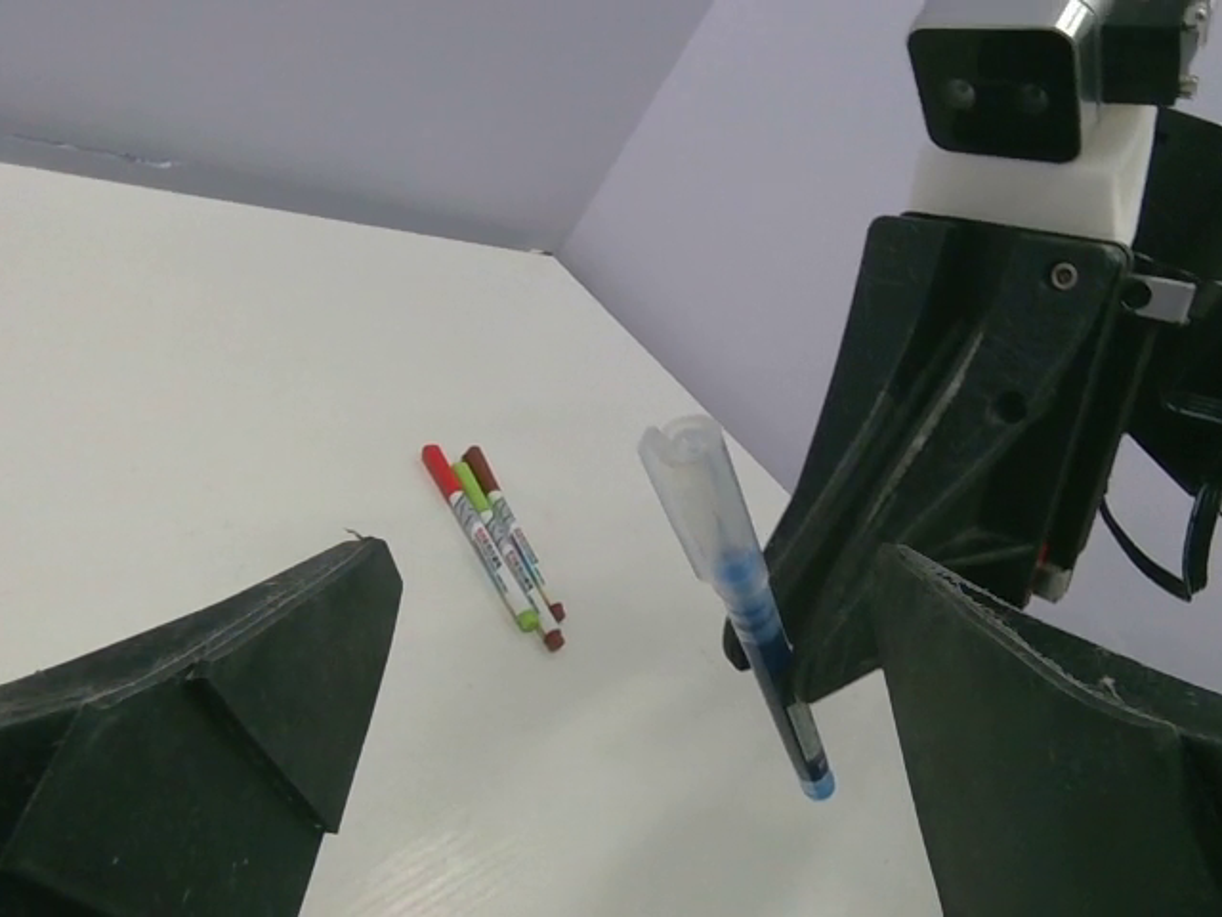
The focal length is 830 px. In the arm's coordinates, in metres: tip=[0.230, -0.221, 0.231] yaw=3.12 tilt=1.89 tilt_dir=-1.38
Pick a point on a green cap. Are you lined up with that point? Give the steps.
Green cap: at (463, 469)
Where the gripper would land if lowered straight down: (630, 559)
Gap right in the picture ≈ -0.013 m
Gap up in the picture ≈ 0.330 m
Picture right, in the arm's axes = (cos(yaw), sin(yaw)) = (cos(3.12), sin(3.12)) = (-1.000, 0.022)
Picture up, in the arm's axes = (-sin(yaw), cos(yaw)) = (-0.022, -1.000)
Move = gap right × picture right + gap up × picture up = -0.013 × (-1.000, 0.022) + 0.330 × (-0.022, -1.000) = (0.006, -0.330) m
Goal = tip + move = (0.230, -0.221) + (0.006, -0.330) = (0.236, -0.551) m
Distance to move = √(0.006² + (-0.330)²) = 0.330 m
Lined up (within 0.02 m)? 0.330 ≥ 0.02, so no
